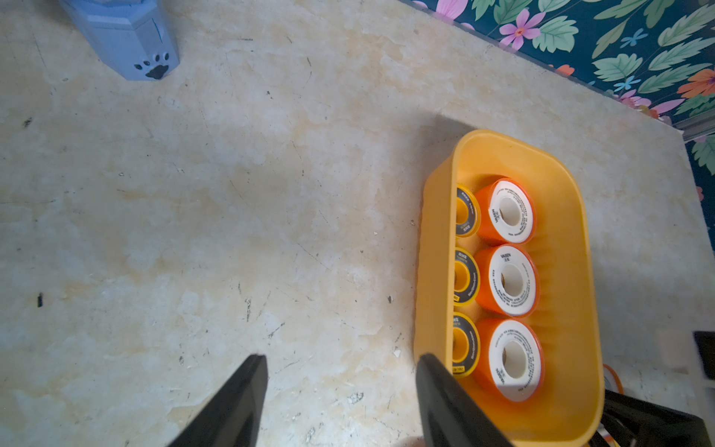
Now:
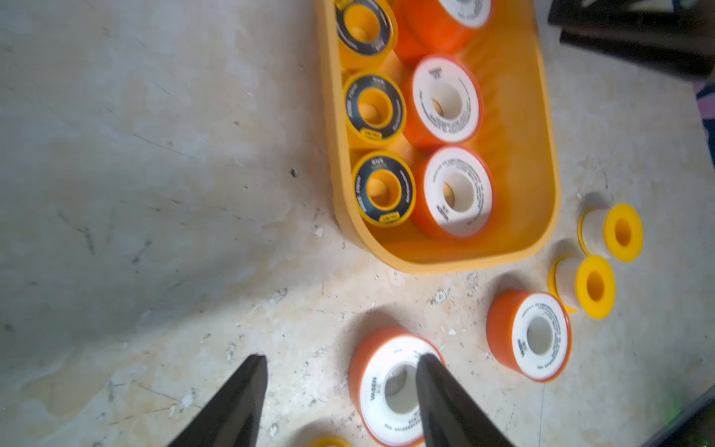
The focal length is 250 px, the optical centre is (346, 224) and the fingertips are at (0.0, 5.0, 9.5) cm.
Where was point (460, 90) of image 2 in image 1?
[523, 273]
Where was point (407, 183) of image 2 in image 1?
[474, 343]
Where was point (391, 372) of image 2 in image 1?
out of view
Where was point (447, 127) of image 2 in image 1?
[510, 302]
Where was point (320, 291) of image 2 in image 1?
[387, 405]
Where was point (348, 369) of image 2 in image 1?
out of view
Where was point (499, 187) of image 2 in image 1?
[548, 362]
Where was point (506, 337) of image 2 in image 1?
out of view
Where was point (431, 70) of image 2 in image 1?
[503, 254]
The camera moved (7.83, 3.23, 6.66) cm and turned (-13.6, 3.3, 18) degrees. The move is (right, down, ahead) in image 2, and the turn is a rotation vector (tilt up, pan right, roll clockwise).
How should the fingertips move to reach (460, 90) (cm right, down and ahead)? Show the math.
Match in image 1: (523, 273)
Lens distortion: small, but non-square pixels can throw off triangulation
Estimated depth ≈ 20.9 cm
Right of the camera ≈ 9.5 cm
Down from the camera ≈ -10.5 cm
From the fingertips = (right, down, depth) - fingertips = (9.5, -10.5, 20.9) - (0.0, 5.0, 9.5) = (9.5, -15.5, 11.4) cm
Between the fingers? no
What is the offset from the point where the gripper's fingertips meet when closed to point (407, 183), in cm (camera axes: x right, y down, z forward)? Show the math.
Match in image 1: (474, 343)
Lens distortion: small
With the camera's turn undone = (474, 343) rotated by (13.6, -3.3, -18) degrees = (468, 237)
Disparity in x = 468 - 407 = 61 px
Pixels from centre = 468 - 346 = 122 px
Depth = (focal length * move right - pixels from centre * move ahead) / disparity = (250 * 7.83 - 122 * 6.66) / 61 = (1957.5 - 812.52) / 61 = 1144.98 / 61 = 18.8 cm
Right of the camera ≈ 4.6 cm
Down from the camera ≈ -2.9 cm
From the fingertips = (right, down, depth) - fingertips = (4.6, -2.9, 18.8) - (0.0, 5.0, 9.5) = (4.6, -7.9, 9.3) cm
Between the fingers? no
